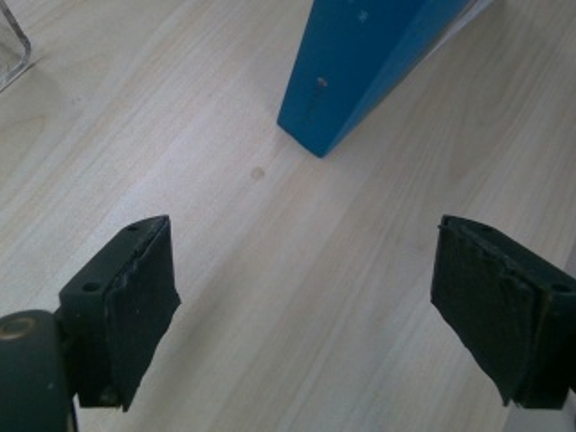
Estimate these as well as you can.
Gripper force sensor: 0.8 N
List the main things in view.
Gripper jaws, a blue boxy object, a wood-grain surface, a clear-looking edge at the left
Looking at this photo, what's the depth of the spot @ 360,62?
The spot @ 360,62 sits about 4.8 in away.
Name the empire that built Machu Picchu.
The Inca Empire
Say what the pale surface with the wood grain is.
It is a wooden or wood-effect tabletop.
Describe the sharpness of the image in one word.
Soft
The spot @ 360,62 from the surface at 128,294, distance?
3.8 in
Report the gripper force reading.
0.8 N
